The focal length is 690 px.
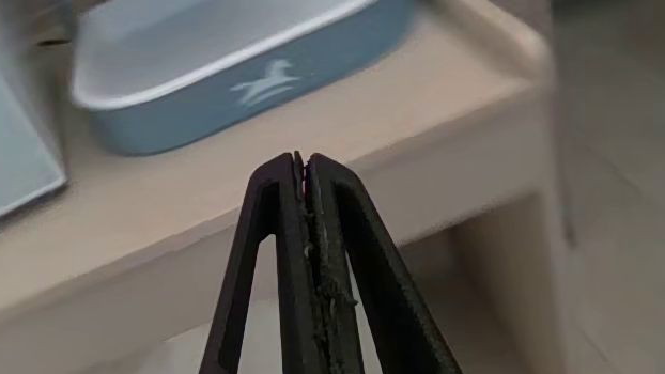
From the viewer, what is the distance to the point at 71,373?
0.573 meters

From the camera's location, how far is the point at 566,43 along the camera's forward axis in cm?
213.0

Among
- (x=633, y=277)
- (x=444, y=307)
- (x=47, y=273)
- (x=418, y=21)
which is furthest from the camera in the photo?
(x=633, y=277)

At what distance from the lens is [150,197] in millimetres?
571

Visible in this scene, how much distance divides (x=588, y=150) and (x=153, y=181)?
142.5cm

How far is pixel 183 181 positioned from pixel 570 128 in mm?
1470

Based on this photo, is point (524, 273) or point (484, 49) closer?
point (484, 49)

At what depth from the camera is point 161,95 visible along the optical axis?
58.9 centimetres

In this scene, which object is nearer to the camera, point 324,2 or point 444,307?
point 324,2

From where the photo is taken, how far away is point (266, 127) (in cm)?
60.4

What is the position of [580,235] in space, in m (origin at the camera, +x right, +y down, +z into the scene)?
(0.526, 0.106, 1.570)

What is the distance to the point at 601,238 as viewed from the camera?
61.96 inches

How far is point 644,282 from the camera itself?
4.803ft

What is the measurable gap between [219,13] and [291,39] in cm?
27.1

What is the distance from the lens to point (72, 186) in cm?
62.2

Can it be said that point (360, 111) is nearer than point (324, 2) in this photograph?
Yes

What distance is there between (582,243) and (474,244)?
712 millimetres

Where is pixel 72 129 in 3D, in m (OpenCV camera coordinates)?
(-0.277, -0.061, 0.715)

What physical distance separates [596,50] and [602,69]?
10.1cm

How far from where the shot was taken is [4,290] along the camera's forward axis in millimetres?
527

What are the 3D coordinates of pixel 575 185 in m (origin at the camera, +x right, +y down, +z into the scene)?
(0.556, -0.002, 1.692)

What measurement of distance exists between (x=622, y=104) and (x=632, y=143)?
0.156 metres

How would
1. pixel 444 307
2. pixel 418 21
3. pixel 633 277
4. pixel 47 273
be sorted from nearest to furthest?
pixel 47 273
pixel 418 21
pixel 444 307
pixel 633 277
